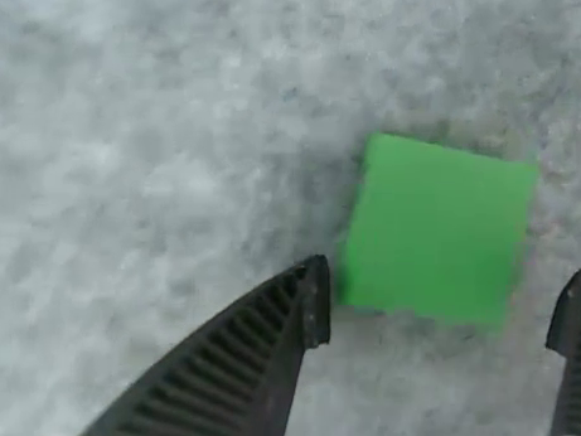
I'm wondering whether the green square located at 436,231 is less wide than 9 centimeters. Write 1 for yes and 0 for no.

1

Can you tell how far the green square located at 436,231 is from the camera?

12.0 centimeters

